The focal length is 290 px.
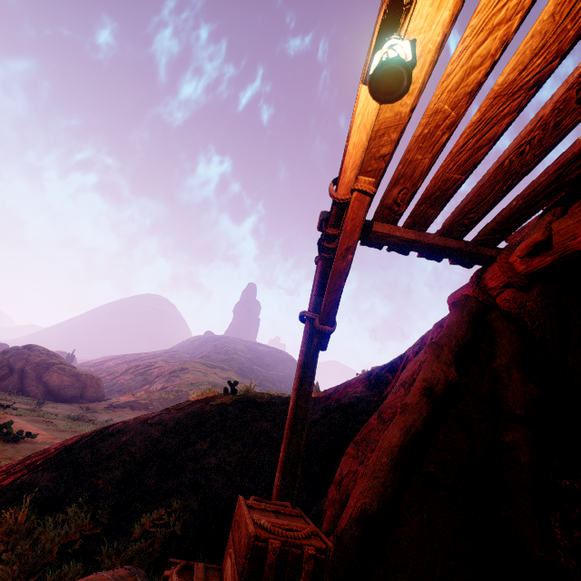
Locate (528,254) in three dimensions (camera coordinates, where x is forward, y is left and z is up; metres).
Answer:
(3.21, -2.63, 0.40)

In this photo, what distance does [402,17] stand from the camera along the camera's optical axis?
1.77 m

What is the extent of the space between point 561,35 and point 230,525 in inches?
236

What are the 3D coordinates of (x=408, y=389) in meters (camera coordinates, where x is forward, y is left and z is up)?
(4.03, -1.63, -1.38)

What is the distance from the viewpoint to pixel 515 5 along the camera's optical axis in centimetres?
186

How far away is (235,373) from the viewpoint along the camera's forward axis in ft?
206

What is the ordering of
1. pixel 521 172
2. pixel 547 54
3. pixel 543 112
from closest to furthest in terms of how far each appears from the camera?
pixel 547 54, pixel 543 112, pixel 521 172

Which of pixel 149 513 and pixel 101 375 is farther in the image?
pixel 101 375

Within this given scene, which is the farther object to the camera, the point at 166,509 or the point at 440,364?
the point at 166,509

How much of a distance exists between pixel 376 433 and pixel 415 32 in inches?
161

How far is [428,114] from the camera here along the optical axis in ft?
8.37

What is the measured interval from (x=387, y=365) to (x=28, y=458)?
7.73 m

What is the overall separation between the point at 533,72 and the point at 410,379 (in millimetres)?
3574

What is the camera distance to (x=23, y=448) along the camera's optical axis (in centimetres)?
934

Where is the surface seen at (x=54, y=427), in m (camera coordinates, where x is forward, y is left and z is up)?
(14.31, 11.61, -6.73)

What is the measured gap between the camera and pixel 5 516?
4.09m

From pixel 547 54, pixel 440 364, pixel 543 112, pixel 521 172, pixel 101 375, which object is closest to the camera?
pixel 547 54

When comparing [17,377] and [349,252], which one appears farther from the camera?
[17,377]

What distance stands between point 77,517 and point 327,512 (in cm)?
340

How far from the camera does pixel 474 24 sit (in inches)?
77.9

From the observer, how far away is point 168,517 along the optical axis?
4.02m

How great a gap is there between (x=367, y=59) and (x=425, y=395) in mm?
3357

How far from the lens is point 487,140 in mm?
2629
